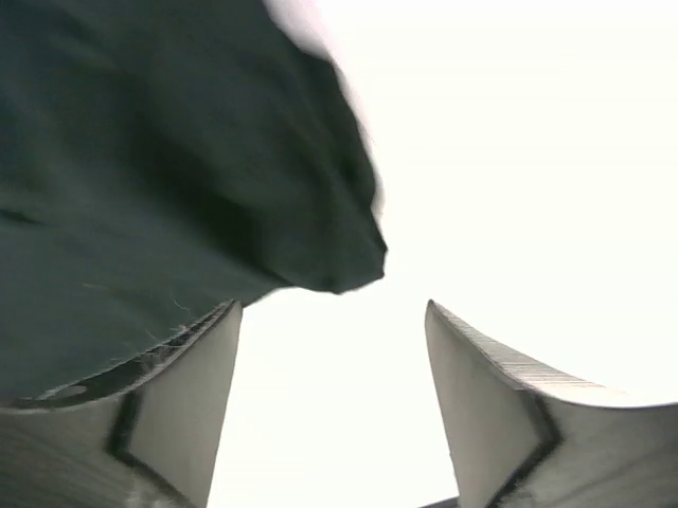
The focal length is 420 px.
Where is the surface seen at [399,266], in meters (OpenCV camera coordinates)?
(0.033, 0.006, 0.215)

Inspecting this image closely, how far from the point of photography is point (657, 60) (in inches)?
6.12

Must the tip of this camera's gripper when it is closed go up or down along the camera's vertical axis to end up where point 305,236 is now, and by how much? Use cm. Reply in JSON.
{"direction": "up", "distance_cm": 3.0}

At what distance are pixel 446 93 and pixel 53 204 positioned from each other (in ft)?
0.70

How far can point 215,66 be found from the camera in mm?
183

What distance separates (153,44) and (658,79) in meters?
0.21

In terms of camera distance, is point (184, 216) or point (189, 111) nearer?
point (189, 111)

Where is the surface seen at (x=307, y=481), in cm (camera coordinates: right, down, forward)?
(-2.2, 17.0, 31.0)

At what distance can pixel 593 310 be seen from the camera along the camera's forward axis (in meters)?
0.20

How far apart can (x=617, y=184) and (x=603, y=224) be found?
19mm

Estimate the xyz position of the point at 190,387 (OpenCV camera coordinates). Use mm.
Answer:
(-34, 31, 95)

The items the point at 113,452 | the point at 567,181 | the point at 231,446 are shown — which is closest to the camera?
the point at 113,452

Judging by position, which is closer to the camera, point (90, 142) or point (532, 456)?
point (532, 456)

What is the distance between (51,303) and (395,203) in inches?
9.06

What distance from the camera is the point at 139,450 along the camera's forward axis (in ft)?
0.23

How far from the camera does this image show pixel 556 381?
0.08 m

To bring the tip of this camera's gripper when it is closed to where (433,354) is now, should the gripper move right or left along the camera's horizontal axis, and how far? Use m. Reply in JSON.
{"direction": "right", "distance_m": 0.033}

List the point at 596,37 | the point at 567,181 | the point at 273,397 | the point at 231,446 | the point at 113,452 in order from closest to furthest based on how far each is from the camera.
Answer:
1. the point at 113,452
2. the point at 596,37
3. the point at 567,181
4. the point at 273,397
5. the point at 231,446

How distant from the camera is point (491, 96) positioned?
0.564 ft

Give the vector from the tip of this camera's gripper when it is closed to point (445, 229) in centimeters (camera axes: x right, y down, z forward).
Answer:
(5.5, -3.3, 5.2)

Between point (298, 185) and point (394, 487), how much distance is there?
228 mm

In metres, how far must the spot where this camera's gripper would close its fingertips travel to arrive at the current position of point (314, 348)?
0.11

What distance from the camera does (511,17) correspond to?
6.24 inches

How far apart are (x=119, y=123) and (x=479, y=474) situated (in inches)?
8.32

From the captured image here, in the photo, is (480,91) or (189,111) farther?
(189,111)

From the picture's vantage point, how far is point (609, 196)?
0.589ft

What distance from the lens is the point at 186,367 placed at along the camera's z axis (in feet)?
0.31
